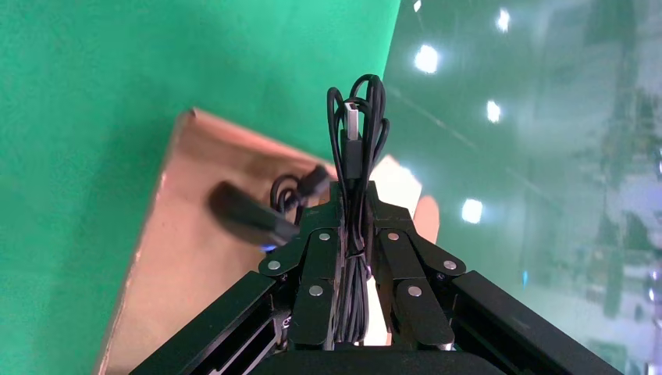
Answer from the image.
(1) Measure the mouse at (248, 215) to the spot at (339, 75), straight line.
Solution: 20.4 cm.
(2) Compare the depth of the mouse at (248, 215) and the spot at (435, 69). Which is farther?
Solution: The spot at (435, 69).
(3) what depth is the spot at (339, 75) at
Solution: 40.8 cm.
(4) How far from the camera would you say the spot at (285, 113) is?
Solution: 36.5 cm.
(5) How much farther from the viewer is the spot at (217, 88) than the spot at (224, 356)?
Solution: 23.9 cm.
